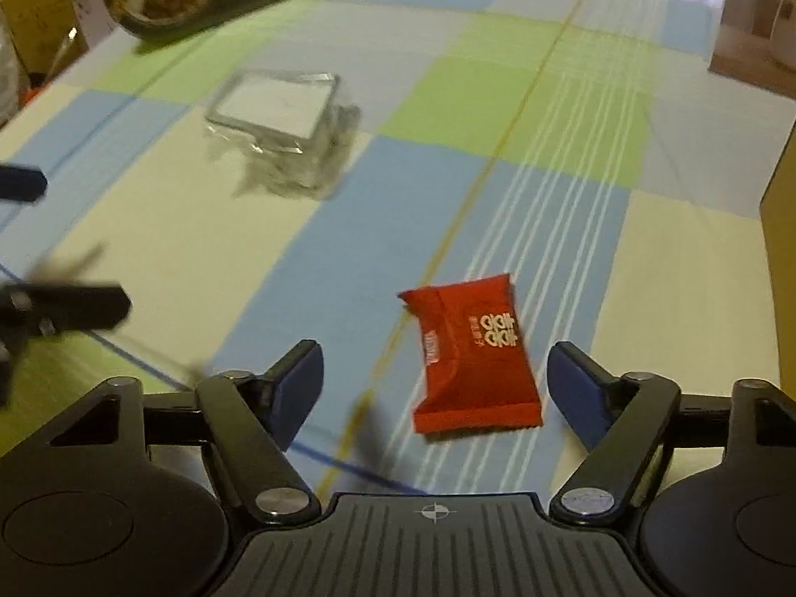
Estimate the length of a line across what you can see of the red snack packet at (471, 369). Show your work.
Real size ≈ 5.9 cm
Endpoints: (462, 282), (479, 433)
Size in pixels = √((479 − 462)² + (433 − 282)²) = 152 px
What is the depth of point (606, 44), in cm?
36.0
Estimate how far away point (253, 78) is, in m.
0.282
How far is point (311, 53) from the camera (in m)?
0.370
